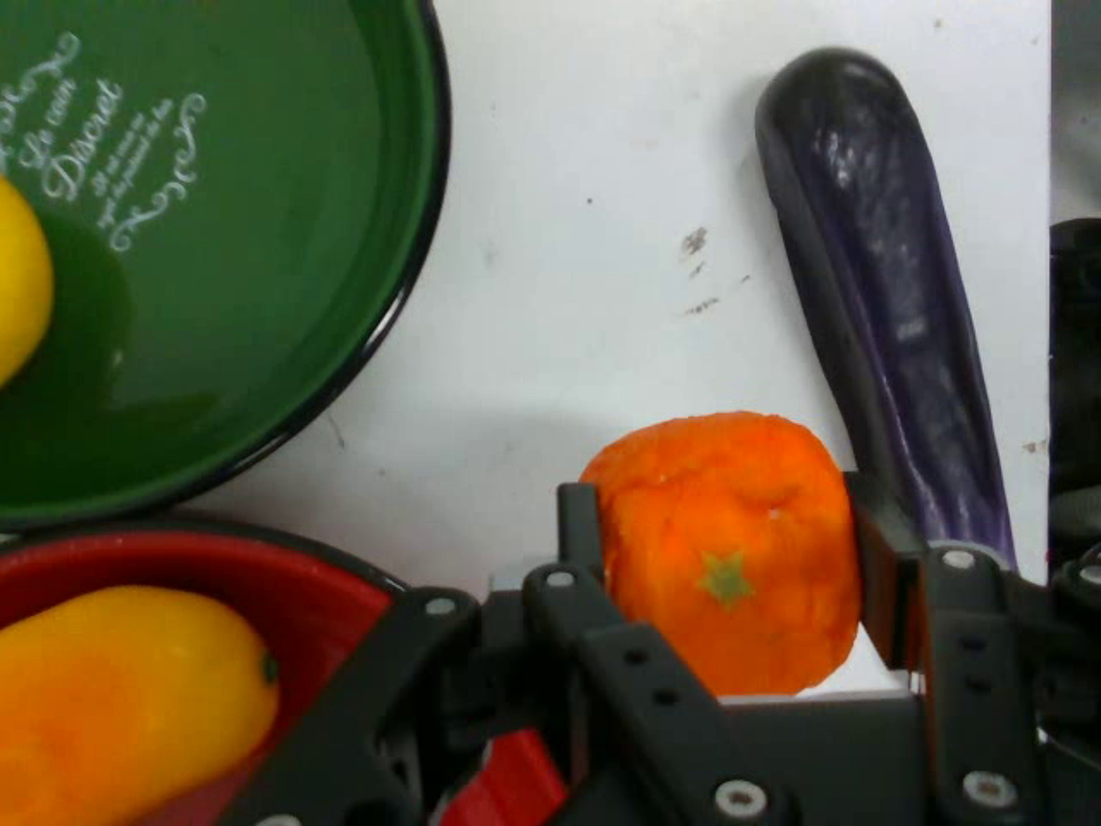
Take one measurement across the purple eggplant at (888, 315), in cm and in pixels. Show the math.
Real size ≈ 4.3 cm
Endpoints: (812, 337), (966, 293)
Size in pixels = √((966 - 812)² + (337 - 293)²) = 160 px
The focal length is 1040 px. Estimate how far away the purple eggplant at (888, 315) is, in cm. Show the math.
Depth = focal length · real size / size in pixels = 1040 · 4.3 / 160 = 27.9 cm
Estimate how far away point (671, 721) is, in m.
0.10
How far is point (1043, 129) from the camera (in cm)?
32.1
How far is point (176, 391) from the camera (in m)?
0.30
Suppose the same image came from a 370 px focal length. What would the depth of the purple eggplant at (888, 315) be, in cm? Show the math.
Depth = focal length · real size / size in pixels = 370 · 4.3 / 160 = 9.9 cm
